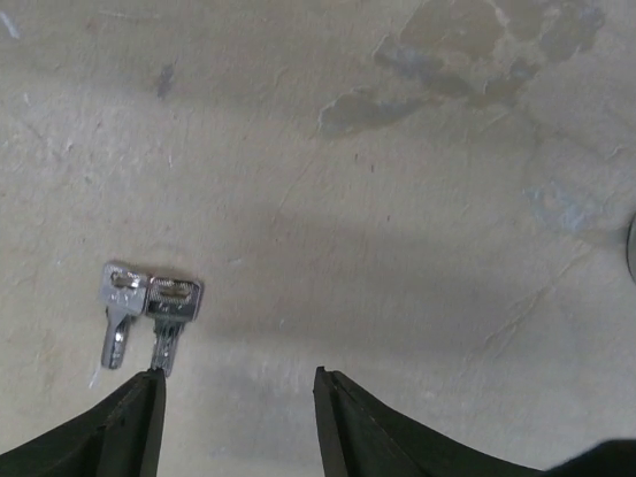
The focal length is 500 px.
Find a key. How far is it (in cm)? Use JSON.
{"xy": [124, 284], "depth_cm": 17.9}
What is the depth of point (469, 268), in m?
0.175
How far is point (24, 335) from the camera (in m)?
0.187
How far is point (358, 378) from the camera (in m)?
0.187
